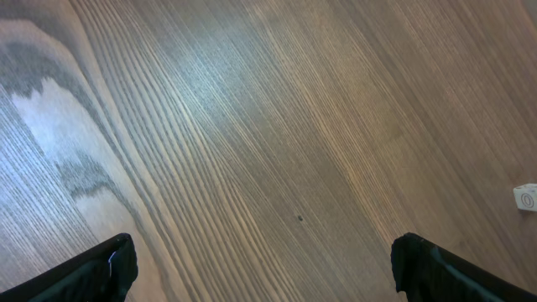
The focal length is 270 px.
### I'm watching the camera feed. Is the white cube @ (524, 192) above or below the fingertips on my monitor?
Above

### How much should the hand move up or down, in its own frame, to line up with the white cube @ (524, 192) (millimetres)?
Down by 138 mm

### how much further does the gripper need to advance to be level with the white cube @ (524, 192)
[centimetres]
~23.3 cm

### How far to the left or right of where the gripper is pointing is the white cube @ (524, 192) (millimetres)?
Right by 346 mm

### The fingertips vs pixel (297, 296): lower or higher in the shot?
Higher

